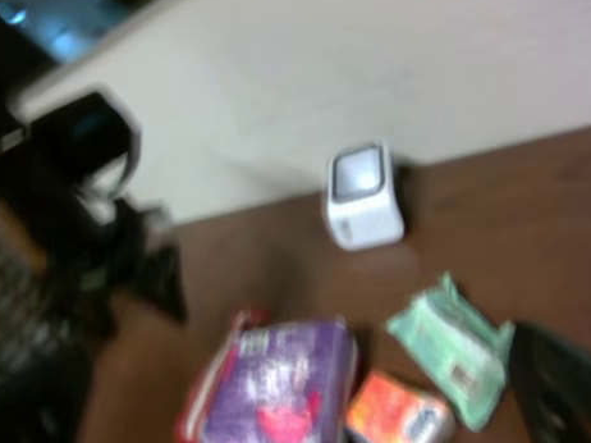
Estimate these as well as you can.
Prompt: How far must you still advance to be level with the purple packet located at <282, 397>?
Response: Around 17.4 cm to go.

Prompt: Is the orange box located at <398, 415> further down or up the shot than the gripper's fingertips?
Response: In the shot, the orange box located at <398, 415> appears further down.

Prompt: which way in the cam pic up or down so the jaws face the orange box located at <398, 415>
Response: Head down to aim at the orange box located at <398, 415>.

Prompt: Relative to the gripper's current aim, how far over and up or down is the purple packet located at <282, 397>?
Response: You'd go 0.6 cm to the left and 21.0 cm down.

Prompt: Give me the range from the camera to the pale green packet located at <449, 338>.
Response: Close to 33.3 cm.

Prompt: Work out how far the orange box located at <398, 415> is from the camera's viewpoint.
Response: The depth is 31.0 cm.

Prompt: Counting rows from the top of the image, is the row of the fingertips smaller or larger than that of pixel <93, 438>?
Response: The row number is smaller for the fingertips.

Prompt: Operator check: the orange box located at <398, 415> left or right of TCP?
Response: Confirmed: right.

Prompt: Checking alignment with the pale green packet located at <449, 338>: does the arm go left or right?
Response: I'd say right.

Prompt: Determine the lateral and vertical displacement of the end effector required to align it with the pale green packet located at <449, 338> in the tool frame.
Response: To center the pale green packet located at <449, 338> on the tool axis, the gripper moves 12.9 cm to the right and 16.1 cm down.

